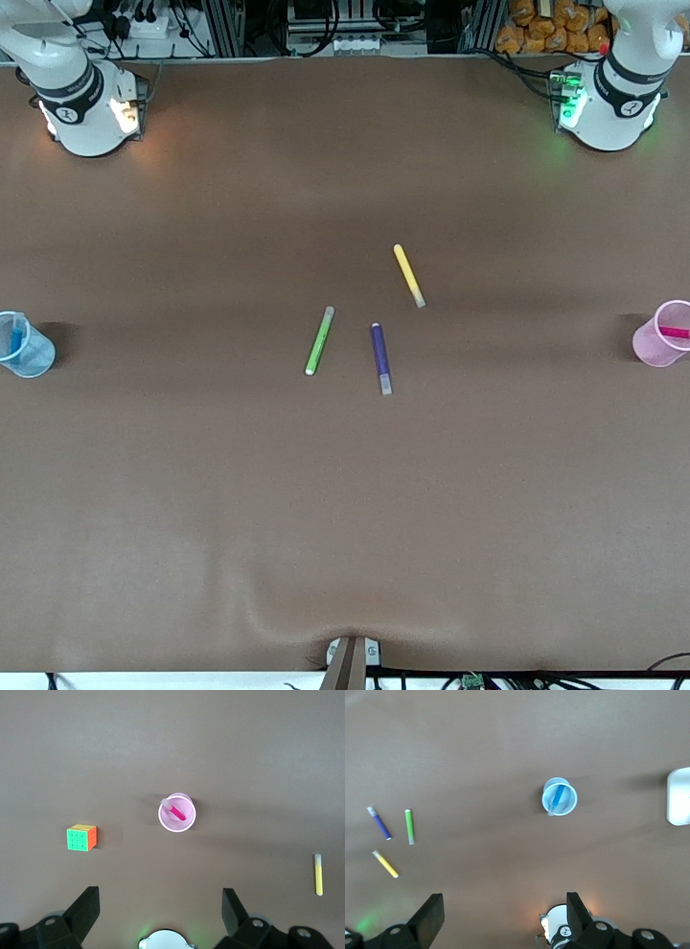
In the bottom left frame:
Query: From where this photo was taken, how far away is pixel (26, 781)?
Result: Close to 61 cm.
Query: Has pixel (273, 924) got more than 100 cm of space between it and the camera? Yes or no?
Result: no
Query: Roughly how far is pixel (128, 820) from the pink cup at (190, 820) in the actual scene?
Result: I'd say 19 cm.
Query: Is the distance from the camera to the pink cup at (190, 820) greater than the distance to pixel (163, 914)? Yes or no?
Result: no
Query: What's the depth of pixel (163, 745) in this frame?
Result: Close to 56 cm.
